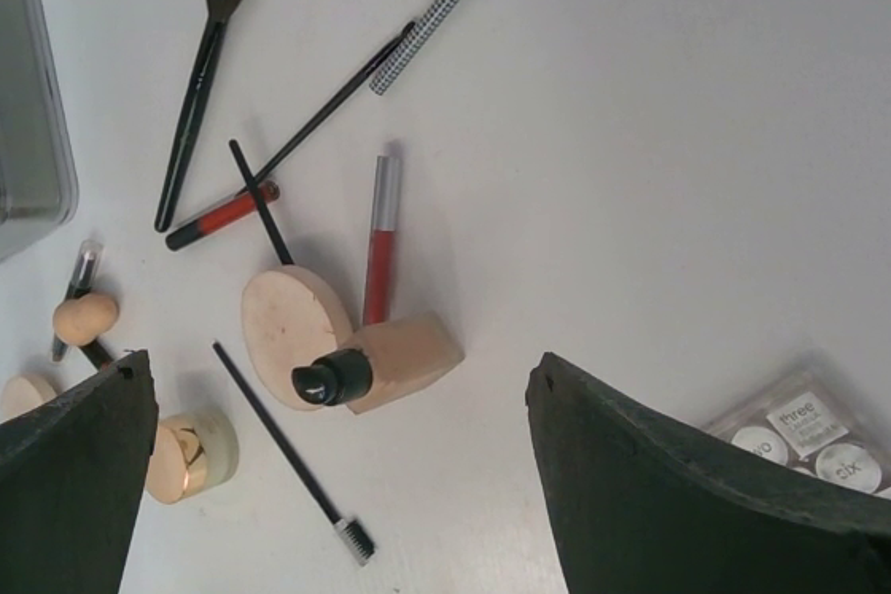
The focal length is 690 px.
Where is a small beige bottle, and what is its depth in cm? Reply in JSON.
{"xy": [401, 352], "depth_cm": 32.6}
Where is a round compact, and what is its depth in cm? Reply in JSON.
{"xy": [847, 467], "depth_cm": 25.3}
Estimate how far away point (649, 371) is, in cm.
30.1
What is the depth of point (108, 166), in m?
0.536
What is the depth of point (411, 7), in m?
0.358
